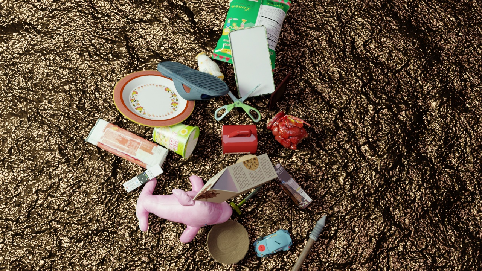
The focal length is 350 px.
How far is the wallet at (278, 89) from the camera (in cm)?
102.5
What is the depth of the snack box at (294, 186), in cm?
99.1
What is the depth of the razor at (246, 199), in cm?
99.1
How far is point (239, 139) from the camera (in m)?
0.942
